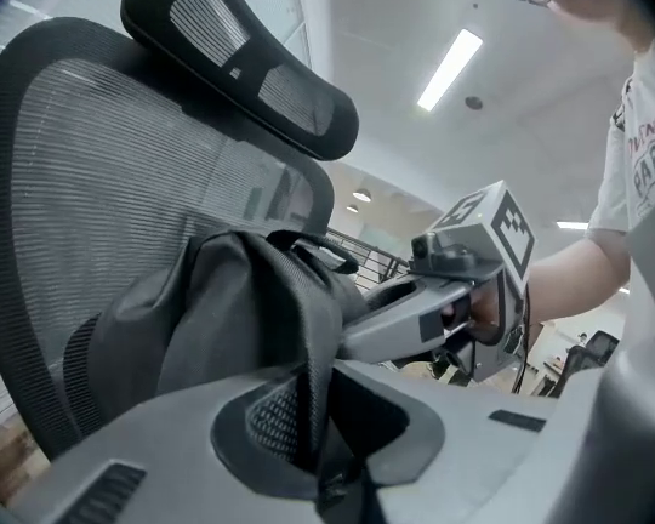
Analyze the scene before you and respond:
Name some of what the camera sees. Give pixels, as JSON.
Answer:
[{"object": "bag strap", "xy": [306, 377]}]

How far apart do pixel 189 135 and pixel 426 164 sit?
11.437 feet

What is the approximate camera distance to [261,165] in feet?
0.866

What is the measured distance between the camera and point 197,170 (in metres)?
0.185

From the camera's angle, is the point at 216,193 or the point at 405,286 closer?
the point at 405,286

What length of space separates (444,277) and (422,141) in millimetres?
3500

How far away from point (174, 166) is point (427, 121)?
3.590 meters

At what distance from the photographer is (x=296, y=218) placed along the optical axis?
1.155ft

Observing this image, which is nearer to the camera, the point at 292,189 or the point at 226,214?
the point at 226,214

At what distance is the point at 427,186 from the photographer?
283.5 centimetres

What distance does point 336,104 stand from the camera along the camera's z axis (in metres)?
0.255

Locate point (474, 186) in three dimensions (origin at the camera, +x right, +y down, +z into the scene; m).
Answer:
(2.645, -1.396, 2.688)

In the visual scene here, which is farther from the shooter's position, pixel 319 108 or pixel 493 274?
pixel 319 108

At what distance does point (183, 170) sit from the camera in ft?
0.554

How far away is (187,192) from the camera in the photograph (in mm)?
182

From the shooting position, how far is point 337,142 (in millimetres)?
275

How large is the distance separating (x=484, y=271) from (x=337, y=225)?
439.0 centimetres

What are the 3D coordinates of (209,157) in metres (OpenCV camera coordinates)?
(-0.150, -0.137, 0.194)
